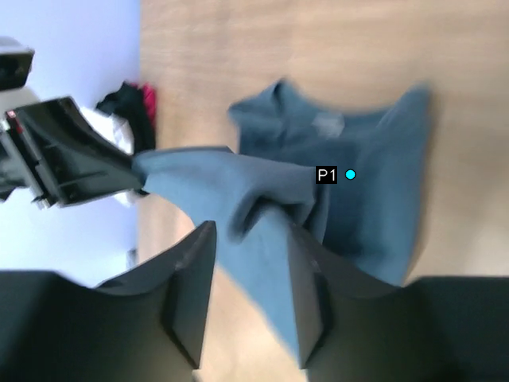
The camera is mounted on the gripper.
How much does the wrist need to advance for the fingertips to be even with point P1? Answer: 8.4 cm
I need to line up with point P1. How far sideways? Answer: 7.6 cm to the right
